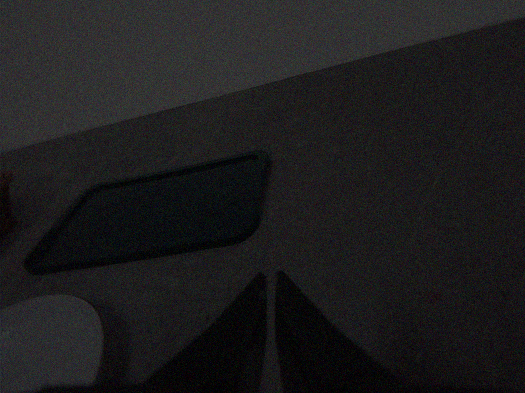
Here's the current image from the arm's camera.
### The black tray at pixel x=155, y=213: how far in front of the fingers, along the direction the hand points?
28 centimeters

